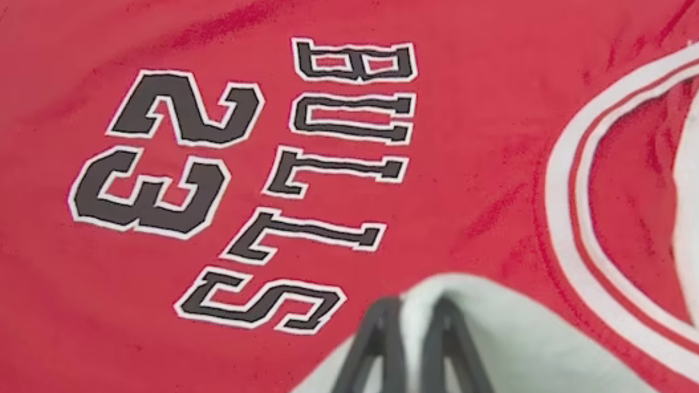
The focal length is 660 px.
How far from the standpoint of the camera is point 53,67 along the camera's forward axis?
38.0cm

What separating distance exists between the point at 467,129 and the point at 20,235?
21.2cm

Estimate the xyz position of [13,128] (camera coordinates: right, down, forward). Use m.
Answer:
(-0.174, -0.034, 0.361)

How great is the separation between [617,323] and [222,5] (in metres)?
0.262

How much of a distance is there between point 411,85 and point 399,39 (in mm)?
33

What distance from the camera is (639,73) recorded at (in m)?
0.268

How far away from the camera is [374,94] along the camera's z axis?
0.305 m

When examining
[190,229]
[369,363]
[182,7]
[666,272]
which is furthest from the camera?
[182,7]

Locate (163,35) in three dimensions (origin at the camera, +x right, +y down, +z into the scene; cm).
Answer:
(-9.6, -8.3, 36.4)

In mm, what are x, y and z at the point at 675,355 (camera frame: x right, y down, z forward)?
(105, 51, 195)

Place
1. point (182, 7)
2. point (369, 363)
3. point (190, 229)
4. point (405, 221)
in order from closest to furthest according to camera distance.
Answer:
1. point (369, 363)
2. point (405, 221)
3. point (190, 229)
4. point (182, 7)

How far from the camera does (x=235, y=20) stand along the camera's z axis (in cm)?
35.9

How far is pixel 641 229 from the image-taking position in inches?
8.86

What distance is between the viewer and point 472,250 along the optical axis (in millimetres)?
239

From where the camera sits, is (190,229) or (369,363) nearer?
(369,363)

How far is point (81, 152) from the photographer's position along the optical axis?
33.8 cm

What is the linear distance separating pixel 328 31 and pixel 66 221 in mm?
155

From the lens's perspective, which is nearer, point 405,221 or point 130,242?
point 405,221

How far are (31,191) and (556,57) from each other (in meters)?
0.255

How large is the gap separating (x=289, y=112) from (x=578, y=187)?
0.459ft

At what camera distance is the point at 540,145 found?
0.853 ft

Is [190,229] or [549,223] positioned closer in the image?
[549,223]

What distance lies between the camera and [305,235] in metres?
0.270
